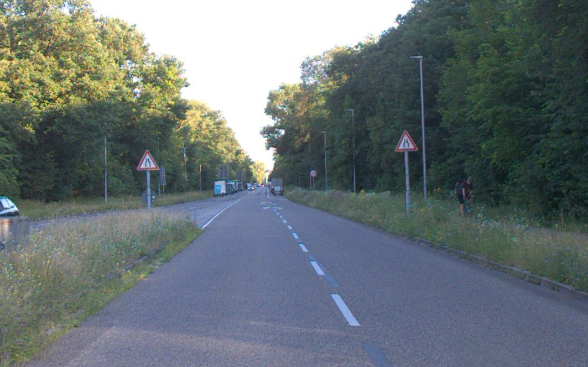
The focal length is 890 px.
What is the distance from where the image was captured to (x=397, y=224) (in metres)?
31.3

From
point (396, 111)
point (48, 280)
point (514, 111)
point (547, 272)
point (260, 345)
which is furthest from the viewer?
point (396, 111)

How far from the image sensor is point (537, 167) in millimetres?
30254

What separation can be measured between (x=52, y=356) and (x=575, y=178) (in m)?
23.5

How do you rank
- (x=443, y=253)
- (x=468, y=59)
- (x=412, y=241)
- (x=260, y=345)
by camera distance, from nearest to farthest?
(x=260, y=345)
(x=443, y=253)
(x=412, y=241)
(x=468, y=59)

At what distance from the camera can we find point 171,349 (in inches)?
335

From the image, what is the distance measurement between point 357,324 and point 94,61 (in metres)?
68.3

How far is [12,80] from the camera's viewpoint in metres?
68.7

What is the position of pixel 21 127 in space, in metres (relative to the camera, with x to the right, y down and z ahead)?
(-20.12, -3.91, 64.97)

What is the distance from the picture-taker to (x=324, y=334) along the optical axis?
953 centimetres

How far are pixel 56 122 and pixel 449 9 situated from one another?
110ft

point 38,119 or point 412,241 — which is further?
point 38,119

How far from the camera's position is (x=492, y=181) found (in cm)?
3930

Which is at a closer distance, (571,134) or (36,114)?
(571,134)

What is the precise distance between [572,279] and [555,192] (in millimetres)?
16513

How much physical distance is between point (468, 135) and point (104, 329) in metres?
33.6

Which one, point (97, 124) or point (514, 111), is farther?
point (97, 124)

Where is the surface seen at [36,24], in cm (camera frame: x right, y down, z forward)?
(-2151, -1270, 7342)

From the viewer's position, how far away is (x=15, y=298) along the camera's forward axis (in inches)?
293

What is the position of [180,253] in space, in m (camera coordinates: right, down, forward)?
(-2.74, 1.60, 21.32)

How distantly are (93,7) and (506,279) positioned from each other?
214 ft

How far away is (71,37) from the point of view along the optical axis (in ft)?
252

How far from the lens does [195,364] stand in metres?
7.78
